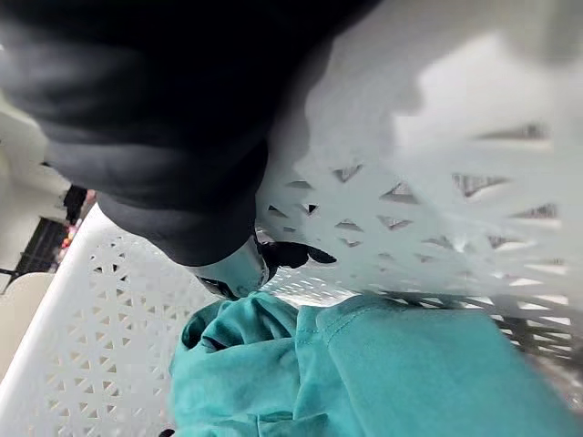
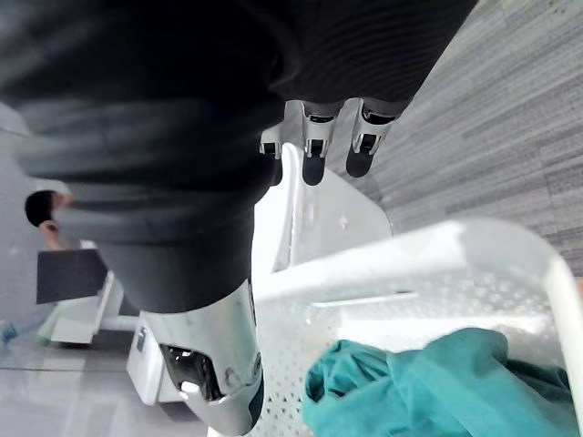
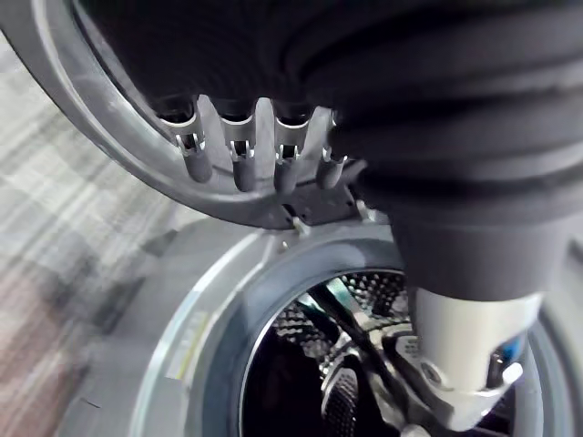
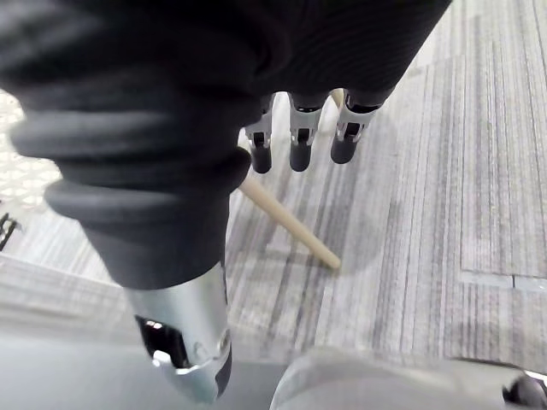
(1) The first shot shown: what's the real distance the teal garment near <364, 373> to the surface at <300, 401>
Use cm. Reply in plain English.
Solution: It's about 4.0 cm.
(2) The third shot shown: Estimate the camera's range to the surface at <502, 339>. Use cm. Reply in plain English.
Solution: Somewhere near 10.0 cm.
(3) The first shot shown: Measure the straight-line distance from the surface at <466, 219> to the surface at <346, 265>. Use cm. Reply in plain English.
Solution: About 5.1 cm, straight-line.
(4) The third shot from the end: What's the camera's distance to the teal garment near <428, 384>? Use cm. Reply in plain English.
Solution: It's about 16.8 cm away.
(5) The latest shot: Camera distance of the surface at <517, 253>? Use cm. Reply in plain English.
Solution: The camera is 36.2 cm from the surface at <517, 253>.
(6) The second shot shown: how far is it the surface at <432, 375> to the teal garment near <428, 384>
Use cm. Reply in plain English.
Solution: approx 0.7 cm
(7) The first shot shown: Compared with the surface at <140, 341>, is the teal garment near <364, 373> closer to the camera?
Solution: Yes
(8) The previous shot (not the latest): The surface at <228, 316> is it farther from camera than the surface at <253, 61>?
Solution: Yes
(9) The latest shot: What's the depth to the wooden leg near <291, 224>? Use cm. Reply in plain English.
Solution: It's roughly 40.9 cm from the lens.
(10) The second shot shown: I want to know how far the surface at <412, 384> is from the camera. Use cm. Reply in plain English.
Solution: It's 17.9 cm away.
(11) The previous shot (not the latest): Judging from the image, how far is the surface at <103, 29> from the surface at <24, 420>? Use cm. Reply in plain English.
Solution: Roughly 55.6 cm in a straight line.
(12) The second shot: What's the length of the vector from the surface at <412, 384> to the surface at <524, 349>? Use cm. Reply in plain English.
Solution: ~7.6 cm
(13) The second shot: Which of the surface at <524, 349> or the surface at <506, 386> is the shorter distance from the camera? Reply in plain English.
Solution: I'd say the surface at <506, 386>.
